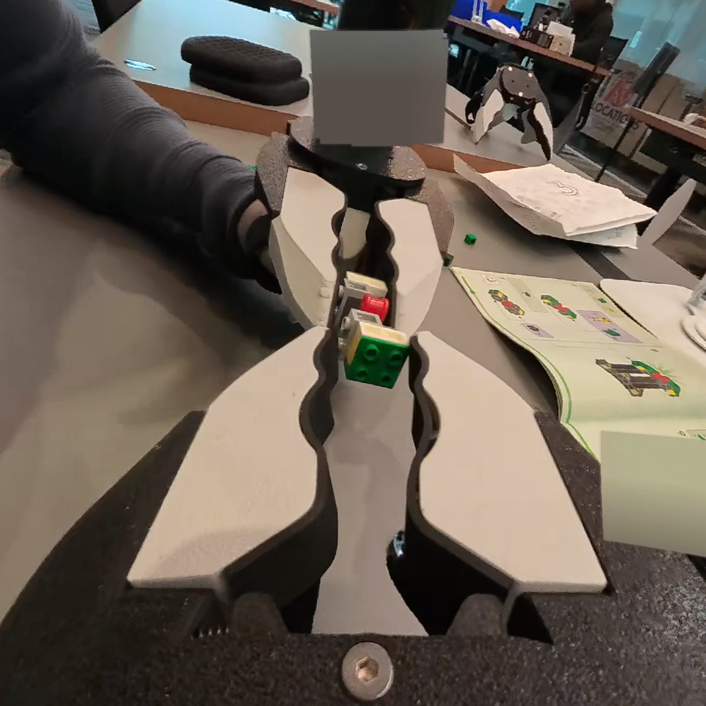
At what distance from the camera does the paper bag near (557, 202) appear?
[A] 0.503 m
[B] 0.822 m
[A] 0.503 m
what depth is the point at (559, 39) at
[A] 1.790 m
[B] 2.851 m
[B] 2.851 m
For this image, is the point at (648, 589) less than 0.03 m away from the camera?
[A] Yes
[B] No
[B] No
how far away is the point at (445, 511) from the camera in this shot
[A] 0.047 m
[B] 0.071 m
[B] 0.071 m
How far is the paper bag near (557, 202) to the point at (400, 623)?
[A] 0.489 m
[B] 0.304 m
[A] 0.489 m
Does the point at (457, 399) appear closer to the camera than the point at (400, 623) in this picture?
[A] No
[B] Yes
[B] Yes
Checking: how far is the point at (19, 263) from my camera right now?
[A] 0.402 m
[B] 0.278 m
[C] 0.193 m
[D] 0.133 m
[B] 0.278 m
